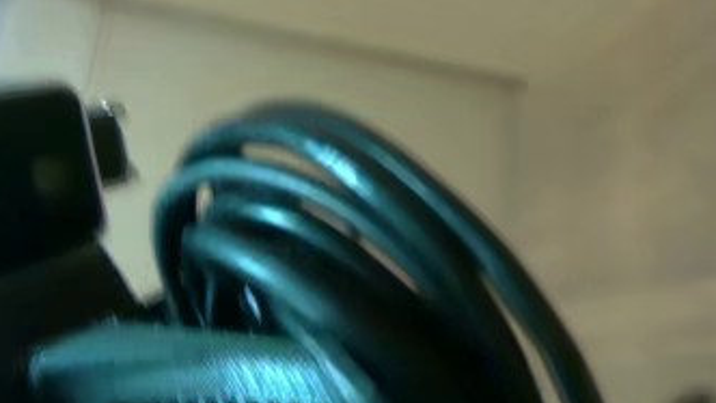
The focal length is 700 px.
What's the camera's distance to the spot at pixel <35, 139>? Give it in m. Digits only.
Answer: 0.172
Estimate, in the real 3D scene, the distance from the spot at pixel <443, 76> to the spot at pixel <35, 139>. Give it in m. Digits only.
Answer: 1.030
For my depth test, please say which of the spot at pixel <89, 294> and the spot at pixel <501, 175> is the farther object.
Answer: spot at pixel <501, 175>
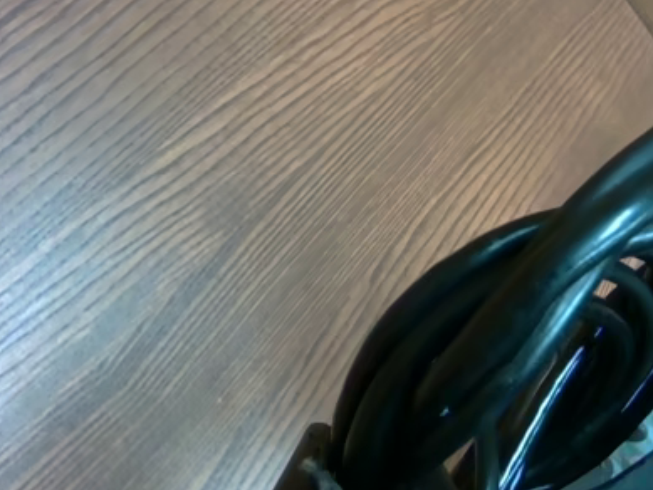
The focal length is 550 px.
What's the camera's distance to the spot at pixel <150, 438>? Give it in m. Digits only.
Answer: 0.336
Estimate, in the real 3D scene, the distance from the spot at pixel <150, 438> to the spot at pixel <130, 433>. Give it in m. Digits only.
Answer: 0.012
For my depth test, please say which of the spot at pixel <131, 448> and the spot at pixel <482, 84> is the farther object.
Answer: spot at pixel <482, 84>
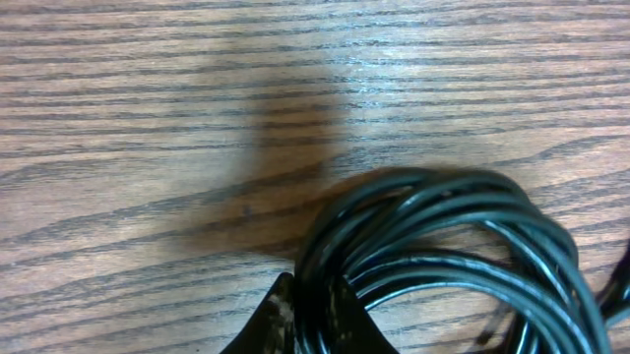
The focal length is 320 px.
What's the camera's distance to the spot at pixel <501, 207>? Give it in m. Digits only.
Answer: 0.086
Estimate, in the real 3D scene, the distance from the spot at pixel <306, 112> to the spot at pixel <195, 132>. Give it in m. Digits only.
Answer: 0.035
